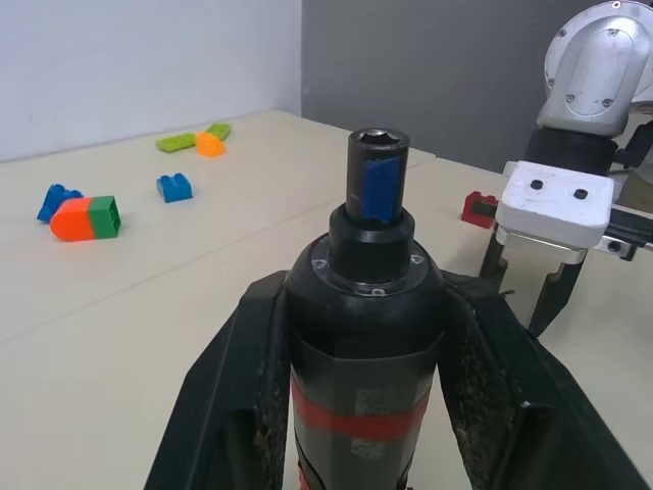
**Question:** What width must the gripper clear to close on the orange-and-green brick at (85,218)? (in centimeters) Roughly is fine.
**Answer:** 4 centimetres

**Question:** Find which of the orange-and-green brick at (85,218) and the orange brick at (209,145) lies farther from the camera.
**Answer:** The orange brick

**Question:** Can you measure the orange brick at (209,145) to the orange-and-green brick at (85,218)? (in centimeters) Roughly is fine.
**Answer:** 25 centimetres

